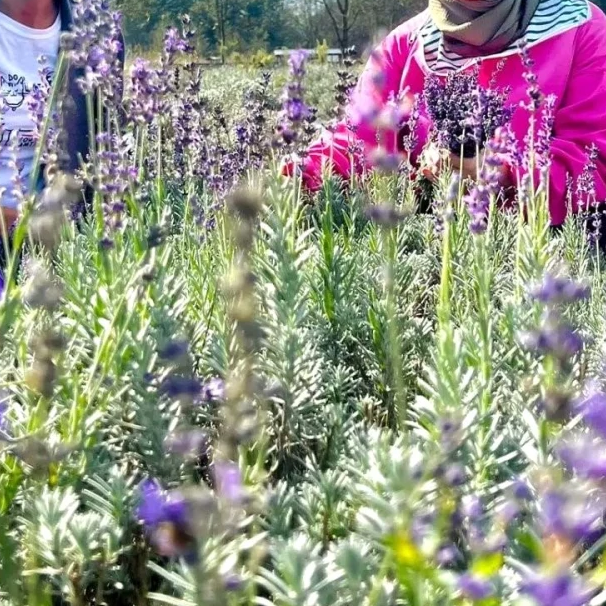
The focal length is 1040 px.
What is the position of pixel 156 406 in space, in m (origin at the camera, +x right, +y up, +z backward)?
(-0.27, -0.19, -1.93)

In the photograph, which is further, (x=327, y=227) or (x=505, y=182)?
(x=505, y=182)

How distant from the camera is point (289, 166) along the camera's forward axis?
3.51 metres

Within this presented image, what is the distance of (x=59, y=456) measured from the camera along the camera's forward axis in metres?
1.06

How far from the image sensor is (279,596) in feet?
4.48

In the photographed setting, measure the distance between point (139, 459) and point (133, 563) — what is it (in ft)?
0.90

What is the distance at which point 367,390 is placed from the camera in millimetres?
2679

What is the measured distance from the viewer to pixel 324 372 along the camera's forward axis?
8.16ft

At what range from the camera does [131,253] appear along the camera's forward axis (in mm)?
2225

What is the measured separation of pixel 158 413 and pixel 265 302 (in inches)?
32.5

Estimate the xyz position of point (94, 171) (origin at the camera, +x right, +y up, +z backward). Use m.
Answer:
(-0.49, 0.31, -2.40)

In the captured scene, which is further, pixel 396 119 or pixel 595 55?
pixel 595 55

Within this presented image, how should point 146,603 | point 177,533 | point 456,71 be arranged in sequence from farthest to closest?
1. point 456,71
2. point 146,603
3. point 177,533

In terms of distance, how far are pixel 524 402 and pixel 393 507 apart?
0.83 metres

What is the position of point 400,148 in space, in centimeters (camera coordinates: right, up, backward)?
(43, 68, -456)

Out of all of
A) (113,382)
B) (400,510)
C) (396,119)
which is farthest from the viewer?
(113,382)

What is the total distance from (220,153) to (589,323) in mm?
1317

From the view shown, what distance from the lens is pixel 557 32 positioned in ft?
15.3

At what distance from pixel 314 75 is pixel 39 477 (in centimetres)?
1731

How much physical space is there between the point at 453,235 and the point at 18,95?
1674 millimetres

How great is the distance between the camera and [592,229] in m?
4.65

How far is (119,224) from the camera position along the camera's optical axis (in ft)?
6.77

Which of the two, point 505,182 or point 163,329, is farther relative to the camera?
point 505,182
